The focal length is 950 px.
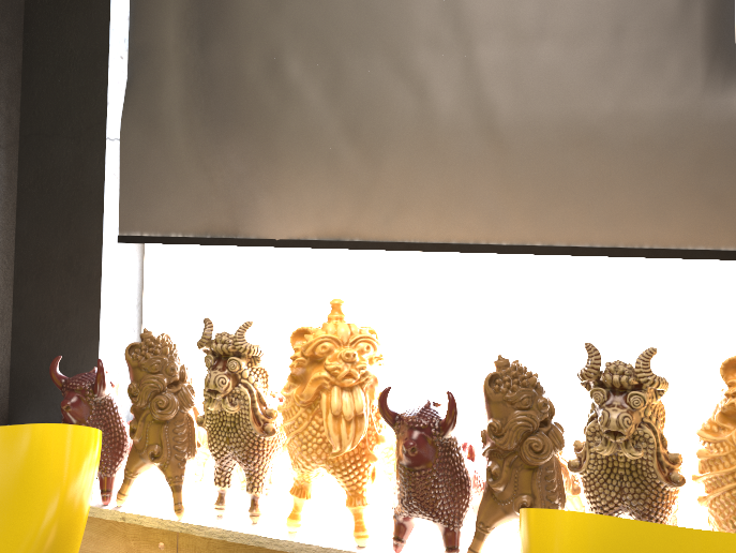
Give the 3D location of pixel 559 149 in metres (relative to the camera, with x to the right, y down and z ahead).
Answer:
(0.60, -0.40, 2.97)

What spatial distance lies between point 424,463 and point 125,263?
1796 millimetres

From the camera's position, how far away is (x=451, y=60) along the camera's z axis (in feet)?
10.1

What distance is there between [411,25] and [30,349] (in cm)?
198

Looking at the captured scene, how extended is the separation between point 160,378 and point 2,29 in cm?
176

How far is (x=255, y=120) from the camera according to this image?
331cm

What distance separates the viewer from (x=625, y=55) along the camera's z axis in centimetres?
289

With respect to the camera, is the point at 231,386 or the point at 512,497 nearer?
the point at 512,497

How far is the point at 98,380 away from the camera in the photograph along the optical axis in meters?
2.80

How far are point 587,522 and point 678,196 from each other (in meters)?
1.44

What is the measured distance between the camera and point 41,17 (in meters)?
3.70

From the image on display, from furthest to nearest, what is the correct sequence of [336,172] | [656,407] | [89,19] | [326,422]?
[89,19]
[336,172]
[326,422]
[656,407]

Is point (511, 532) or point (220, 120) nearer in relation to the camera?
point (511, 532)

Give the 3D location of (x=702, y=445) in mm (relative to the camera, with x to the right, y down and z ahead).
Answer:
(762, 380, 2280)

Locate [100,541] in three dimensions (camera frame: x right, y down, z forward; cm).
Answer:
(-81, 79, 291)

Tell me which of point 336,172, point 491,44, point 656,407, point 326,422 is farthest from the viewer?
point 336,172

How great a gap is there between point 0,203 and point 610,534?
2.82m

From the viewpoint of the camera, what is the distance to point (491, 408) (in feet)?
7.90

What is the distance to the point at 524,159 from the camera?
3.01 m

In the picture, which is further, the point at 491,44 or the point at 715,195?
the point at 491,44

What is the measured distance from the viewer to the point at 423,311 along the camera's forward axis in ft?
11.3

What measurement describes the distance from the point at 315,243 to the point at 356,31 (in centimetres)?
75

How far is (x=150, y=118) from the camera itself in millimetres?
3512
